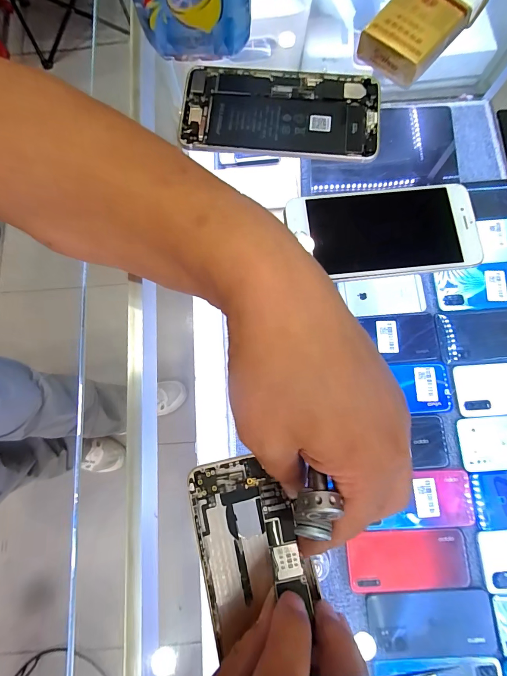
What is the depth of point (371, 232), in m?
0.227
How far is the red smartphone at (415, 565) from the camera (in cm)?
43.9
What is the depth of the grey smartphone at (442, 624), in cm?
42.1
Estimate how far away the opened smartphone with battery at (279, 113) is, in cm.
25.5
